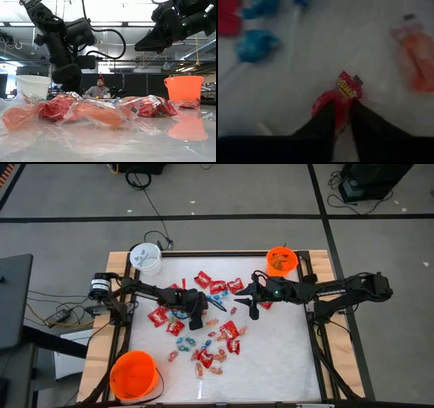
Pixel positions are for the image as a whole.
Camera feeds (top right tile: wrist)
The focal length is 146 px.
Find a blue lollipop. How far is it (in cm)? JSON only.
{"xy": [255, 45], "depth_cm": 10.3}
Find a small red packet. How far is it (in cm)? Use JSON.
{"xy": [344, 90], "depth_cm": 10.5}
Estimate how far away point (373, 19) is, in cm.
11.9
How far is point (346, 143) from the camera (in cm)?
11.1
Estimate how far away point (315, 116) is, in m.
0.077
